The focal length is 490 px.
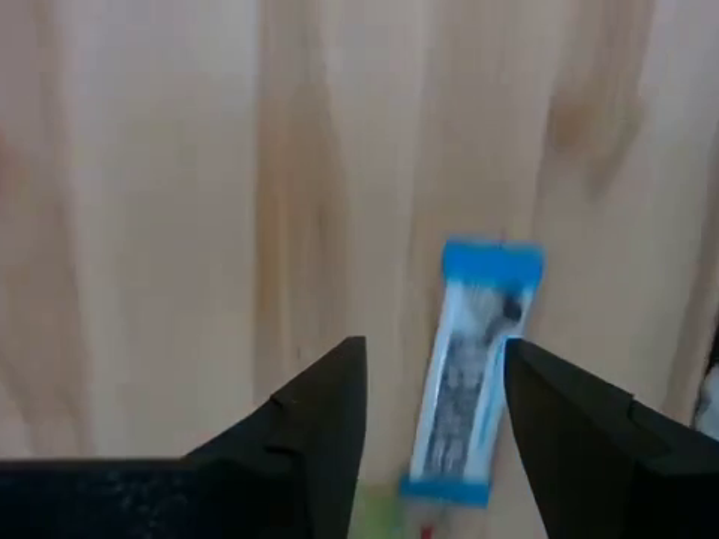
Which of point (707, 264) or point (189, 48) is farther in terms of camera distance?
point (707, 264)

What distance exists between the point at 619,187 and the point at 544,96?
1.77 inches

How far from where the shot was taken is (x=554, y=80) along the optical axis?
0.487 feet

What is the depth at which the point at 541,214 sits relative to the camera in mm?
160

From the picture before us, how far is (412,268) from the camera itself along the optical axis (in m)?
0.15

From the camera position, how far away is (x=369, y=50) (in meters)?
0.13

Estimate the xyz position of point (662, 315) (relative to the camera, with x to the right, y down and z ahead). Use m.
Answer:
(0.122, 0.018, 0.185)

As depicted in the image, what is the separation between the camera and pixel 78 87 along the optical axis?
120 millimetres

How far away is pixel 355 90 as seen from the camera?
135mm

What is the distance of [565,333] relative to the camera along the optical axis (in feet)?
0.57

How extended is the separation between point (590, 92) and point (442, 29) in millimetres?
55

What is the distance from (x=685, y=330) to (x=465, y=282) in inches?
4.28

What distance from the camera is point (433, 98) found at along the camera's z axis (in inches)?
5.54

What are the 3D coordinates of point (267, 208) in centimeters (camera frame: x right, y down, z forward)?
(-2.5, -1.7, 13.8)

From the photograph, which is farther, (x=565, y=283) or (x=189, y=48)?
(x=565, y=283)

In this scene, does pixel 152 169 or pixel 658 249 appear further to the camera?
pixel 658 249

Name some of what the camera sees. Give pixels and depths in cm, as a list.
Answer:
- blue-and-white candy bar [472, 376]: 16.0 cm

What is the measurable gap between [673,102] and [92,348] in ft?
0.66
